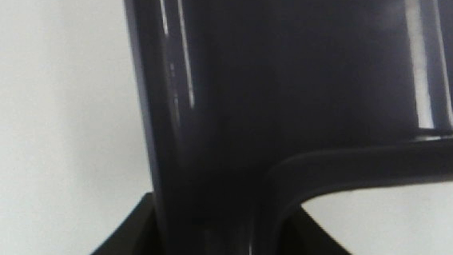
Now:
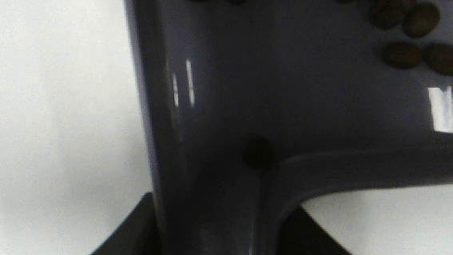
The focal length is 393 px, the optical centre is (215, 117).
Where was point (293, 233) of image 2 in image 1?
on the gripper
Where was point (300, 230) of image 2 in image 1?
on the gripper
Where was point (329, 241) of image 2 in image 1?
on the gripper
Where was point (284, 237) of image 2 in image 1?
on the gripper
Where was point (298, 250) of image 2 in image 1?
on the gripper
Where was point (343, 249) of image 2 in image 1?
on the gripper
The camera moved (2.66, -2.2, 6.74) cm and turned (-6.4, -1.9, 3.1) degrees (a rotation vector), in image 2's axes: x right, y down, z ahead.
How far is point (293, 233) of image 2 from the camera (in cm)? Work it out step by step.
Match in image 1: it moves with the camera, so can't triangulate
Depth by eye ≈ 9.3 cm
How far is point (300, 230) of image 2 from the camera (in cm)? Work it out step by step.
Match in image 1: it moves with the camera, so can't triangulate
Depth by eye ≈ 9.3 cm
